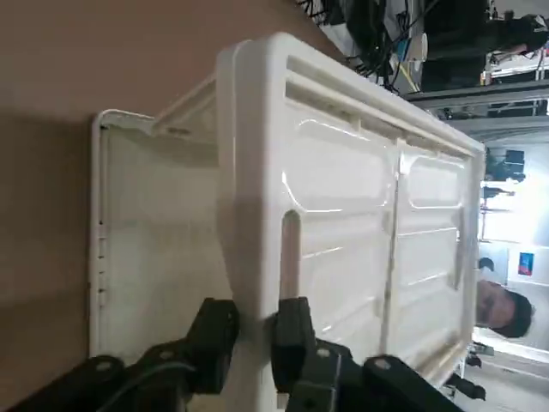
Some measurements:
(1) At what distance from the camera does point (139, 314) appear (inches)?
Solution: 13.1 inches
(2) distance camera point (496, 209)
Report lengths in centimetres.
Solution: 619.1 centimetres
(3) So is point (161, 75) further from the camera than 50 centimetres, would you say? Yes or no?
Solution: No
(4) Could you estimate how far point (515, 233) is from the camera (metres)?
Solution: 6.024 metres
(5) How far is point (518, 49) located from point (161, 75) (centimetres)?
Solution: 458.7 centimetres
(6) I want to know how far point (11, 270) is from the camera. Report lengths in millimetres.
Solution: 253 millimetres
